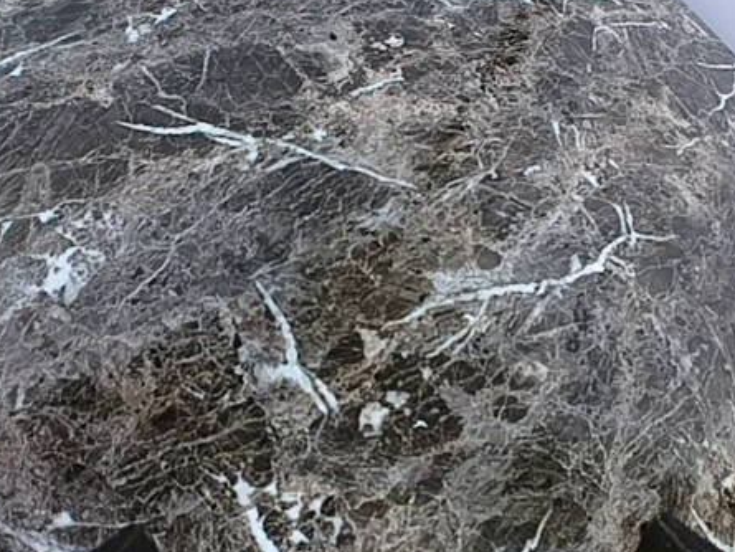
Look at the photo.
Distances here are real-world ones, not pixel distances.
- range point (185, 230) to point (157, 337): 2.2 in
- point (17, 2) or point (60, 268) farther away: point (17, 2)
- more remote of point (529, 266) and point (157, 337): point (529, 266)
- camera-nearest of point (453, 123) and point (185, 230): point (185, 230)
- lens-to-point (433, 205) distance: 12.4 in
